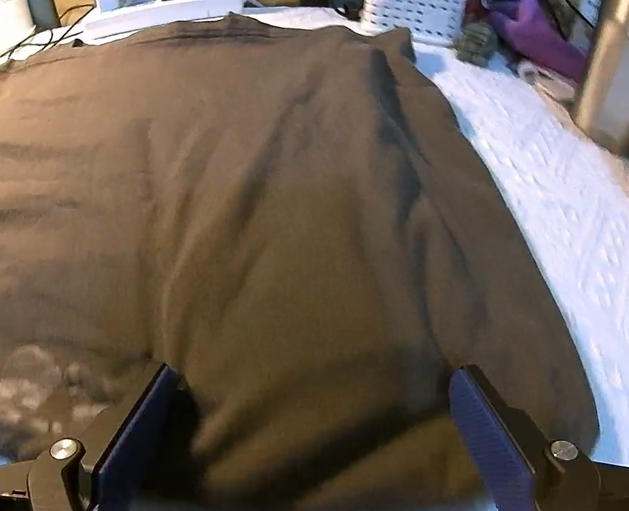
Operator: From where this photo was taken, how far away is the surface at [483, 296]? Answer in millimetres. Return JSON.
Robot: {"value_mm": 135}
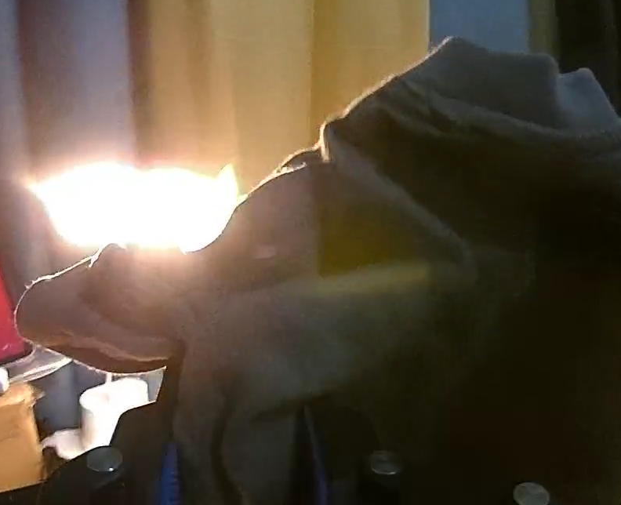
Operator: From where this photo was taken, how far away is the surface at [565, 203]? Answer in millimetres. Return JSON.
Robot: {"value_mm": 129}
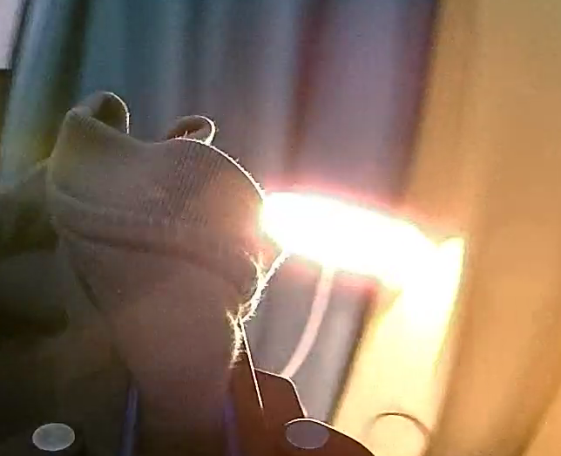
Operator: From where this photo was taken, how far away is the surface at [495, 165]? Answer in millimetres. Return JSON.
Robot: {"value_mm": 447}
